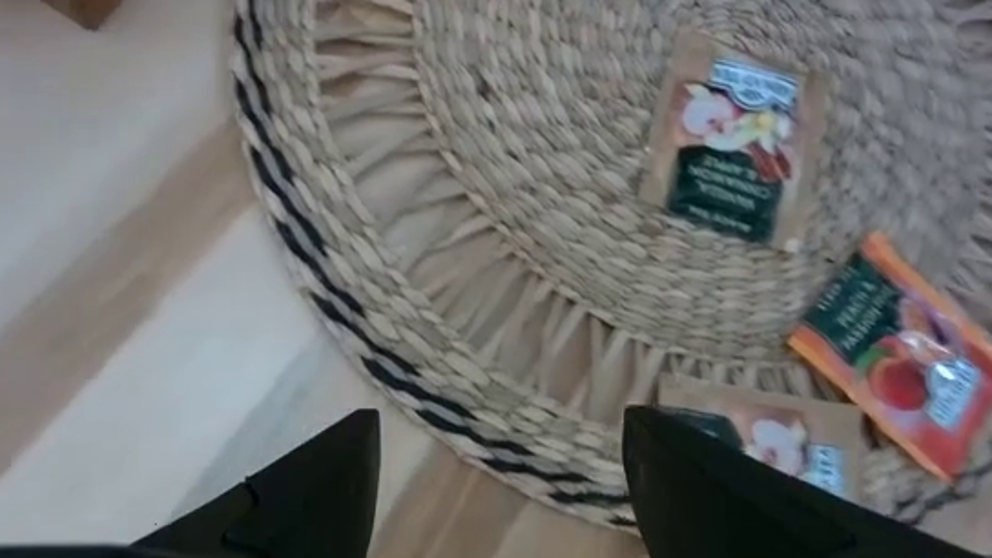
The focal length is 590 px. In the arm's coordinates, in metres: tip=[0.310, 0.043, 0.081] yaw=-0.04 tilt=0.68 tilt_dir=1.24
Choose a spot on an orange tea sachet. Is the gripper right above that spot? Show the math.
Orange tea sachet: at (883, 336)
Going straight down, the gripper lands at: (426, 469)
Offset right in the image ≈ 0.168 m
Offset up in the image ≈ 0.050 m
Image right, in the arm's axes = (cos(yaw), sin(yaw)) = (cos(-0.04), sin(-0.04)) = (0.999, -0.040)
Image up, in the arm's axes = (-sin(yaw), cos(yaw)) = (0.040, 0.999)
Move = offset right · image right + offset up · image up = 0.168 · (0.999, -0.040) + 0.050 · (0.040, 0.999) = (0.170, 0.043) m
New position = tip + move = (0.310, 0.043) + (0.170, 0.043) = (0.480, 0.086) m
Distance to move = √(0.170² + 0.043²) = 0.175 m
Lined up (within 0.02 m)? 0.175 ≥ 0.02, so no
